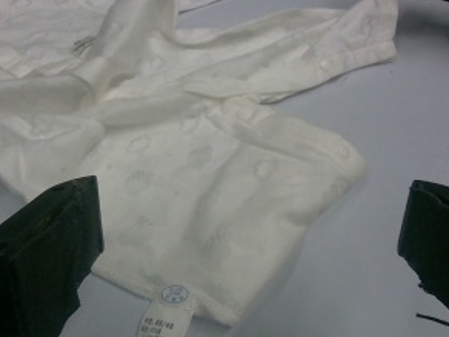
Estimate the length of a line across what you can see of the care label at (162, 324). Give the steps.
Physical size: about 2.0 cm
Endpoints: (144, 316), (184, 335)
Size in pixels = sqrt((184 - 144)^2 + (335 - 316)^2) = 44 px
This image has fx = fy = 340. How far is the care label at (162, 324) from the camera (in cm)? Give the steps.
Depth = focal length * physical size / size in pixels = 340 * 2.0 / 44 = 15.5 cm
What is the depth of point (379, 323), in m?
0.15
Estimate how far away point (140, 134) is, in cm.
21.6
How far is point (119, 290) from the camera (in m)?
0.15
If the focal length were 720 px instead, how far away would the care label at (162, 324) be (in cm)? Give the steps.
Depth = focal length * physical size / size in pixels = 720 * 2.0 / 44 = 32.7 cm
